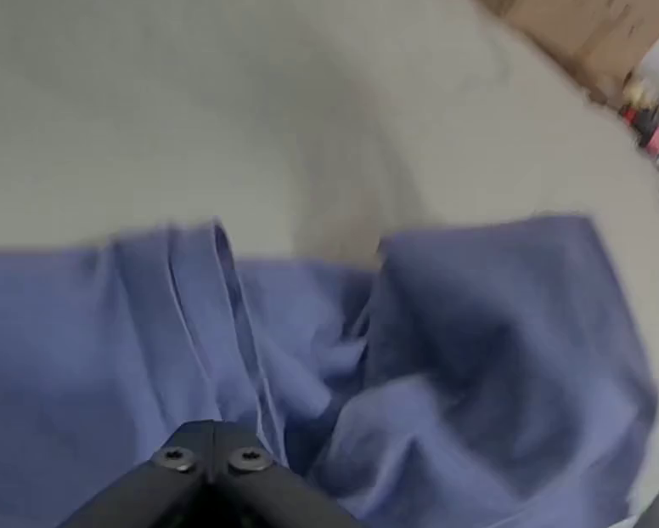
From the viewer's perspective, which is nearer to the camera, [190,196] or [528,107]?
[190,196]

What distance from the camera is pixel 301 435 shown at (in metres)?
0.18

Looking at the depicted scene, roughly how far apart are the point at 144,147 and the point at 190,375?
11.8 centimetres

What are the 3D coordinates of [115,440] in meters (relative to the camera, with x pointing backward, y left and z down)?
(-0.140, 0.067, 0.059)

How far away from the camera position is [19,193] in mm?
169

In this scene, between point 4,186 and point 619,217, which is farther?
point 619,217

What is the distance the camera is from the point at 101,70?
227mm

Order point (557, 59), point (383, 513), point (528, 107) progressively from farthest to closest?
point (557, 59)
point (528, 107)
point (383, 513)

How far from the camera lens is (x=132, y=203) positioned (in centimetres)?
19.6

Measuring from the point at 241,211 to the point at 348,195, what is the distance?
7.0cm

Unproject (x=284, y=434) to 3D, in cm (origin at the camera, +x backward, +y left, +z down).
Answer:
(-17.2, 1.5, 6.3)

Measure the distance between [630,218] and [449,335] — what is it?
1.515 ft

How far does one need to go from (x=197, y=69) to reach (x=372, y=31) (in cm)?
21.6

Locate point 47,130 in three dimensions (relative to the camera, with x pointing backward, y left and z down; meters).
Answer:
(-0.191, 0.130, -0.062)

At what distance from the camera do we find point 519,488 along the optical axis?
0.504ft

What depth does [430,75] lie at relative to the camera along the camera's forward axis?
16.49 inches

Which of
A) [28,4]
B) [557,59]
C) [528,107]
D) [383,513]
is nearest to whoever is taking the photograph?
[383,513]

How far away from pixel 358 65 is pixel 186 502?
13.77 inches

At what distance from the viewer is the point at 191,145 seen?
230 mm

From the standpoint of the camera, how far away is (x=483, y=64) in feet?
1.69

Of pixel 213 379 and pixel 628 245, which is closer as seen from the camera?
pixel 213 379

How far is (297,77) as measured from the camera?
1.017 ft
